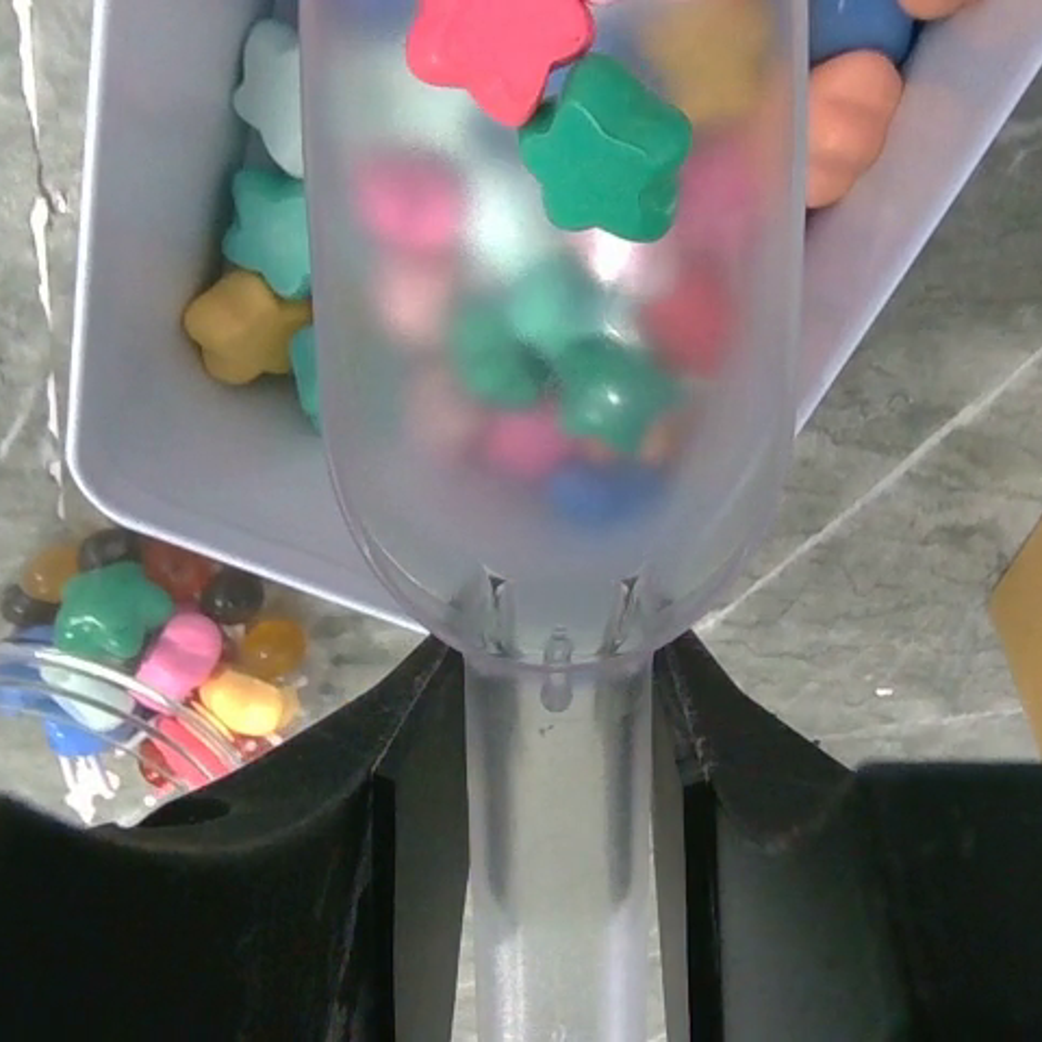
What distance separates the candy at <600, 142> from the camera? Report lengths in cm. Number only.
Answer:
10.0
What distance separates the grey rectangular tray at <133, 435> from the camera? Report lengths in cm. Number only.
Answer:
15.3
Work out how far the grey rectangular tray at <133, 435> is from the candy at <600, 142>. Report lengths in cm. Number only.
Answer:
9.7
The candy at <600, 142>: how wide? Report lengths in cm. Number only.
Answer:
1.8
